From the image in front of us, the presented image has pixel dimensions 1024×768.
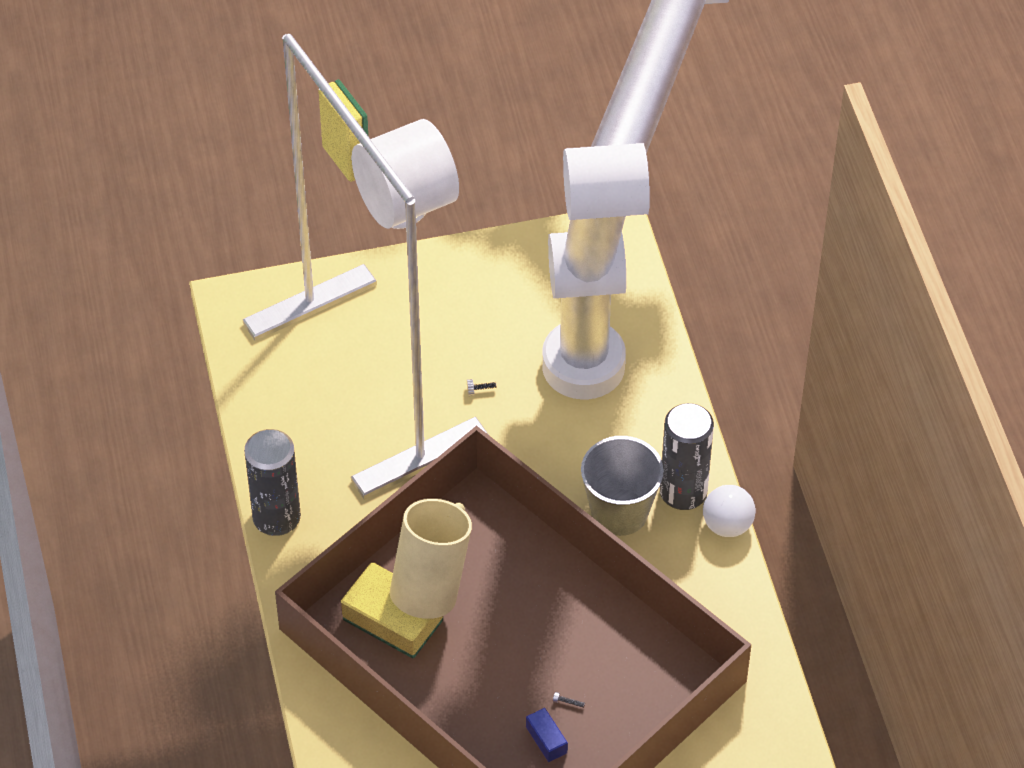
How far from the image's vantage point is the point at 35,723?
114.28 inches

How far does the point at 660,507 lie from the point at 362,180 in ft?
1.694

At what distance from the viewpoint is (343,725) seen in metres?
3.098

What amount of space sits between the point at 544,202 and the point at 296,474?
4.146 ft

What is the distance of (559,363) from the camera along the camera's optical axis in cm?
333.7

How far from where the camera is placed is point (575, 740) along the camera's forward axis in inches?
121.44

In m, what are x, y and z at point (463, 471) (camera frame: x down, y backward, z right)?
(0.096, -3.270, -0.053)

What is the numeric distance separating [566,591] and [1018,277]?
1.330 m

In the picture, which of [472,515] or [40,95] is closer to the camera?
[472,515]

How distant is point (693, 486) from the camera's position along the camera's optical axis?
10.569 feet

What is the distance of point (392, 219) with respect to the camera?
300.8 centimetres

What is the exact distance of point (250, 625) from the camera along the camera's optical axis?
3.925 meters

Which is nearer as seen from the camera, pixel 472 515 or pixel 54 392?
pixel 472 515

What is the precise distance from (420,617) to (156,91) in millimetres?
1600

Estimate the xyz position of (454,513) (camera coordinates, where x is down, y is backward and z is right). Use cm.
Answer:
(13.5, -310.8, -6.0)

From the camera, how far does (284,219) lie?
4.342 m

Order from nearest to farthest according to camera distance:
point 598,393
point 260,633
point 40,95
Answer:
point 598,393
point 260,633
point 40,95
